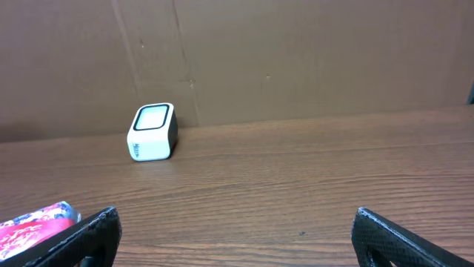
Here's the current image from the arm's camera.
How far is the red packet seen at x=37, y=225 beyond where the jaws currently end, along the gripper axis? Use a full sentence.
=> To be level with the red packet seen at x=37, y=225, the gripper must still advance 143 mm.
In which direction and by how much should the end effector translate sideways to align with the red packet seen at x=37, y=225? Use a full sentence.
=> The arm's lateral step to align the jaws with the red packet seen at x=37, y=225 is 241 mm left.
